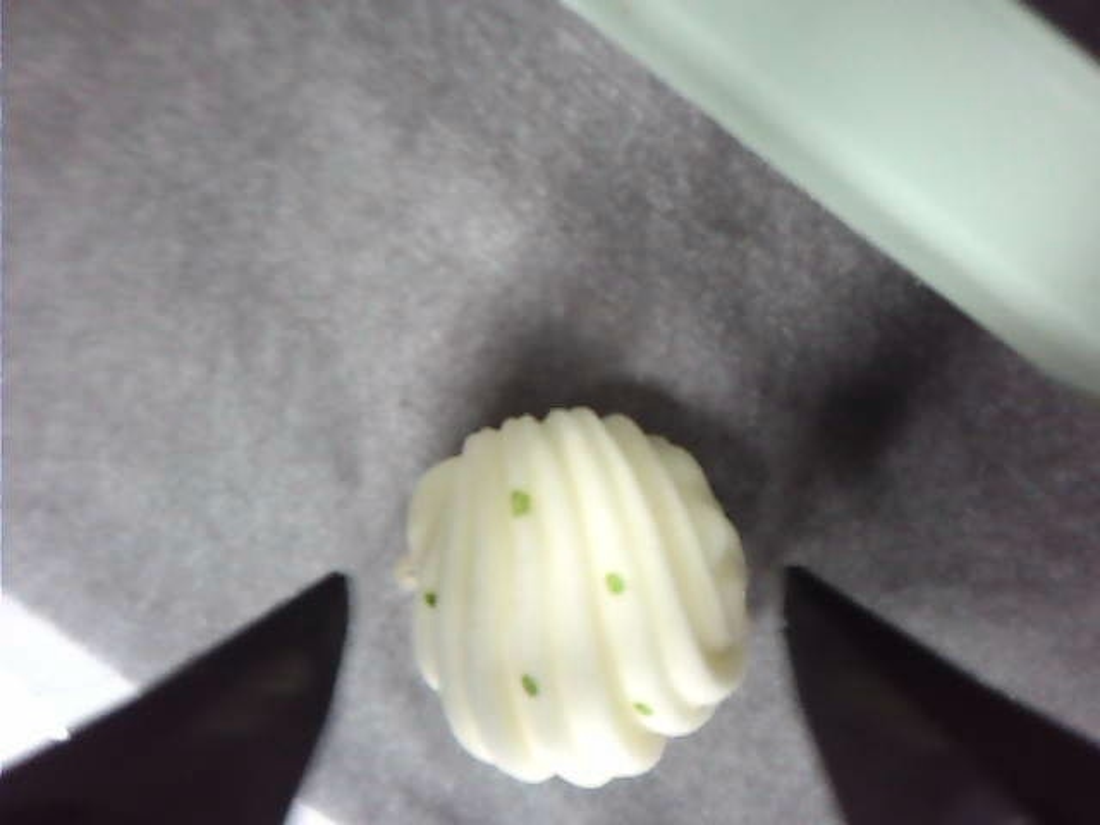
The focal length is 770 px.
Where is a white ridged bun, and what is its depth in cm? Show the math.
Pixel: (576, 593)
Edge pixels: (539, 419), (616, 777)
Span in pixels = √((616 − 539)² + (777 − 419)²) = 366 px
Physical span ≈ 5.1 cm
Depth = focal length × physical span ÷ span in pixels = 770 × 5.1 ÷ 366 = 10.7 cm
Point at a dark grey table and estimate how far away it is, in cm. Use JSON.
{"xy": [207, 258], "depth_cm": 13.0}
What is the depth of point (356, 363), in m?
0.131
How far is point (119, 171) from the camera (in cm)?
12.9
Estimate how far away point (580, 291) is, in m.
0.123
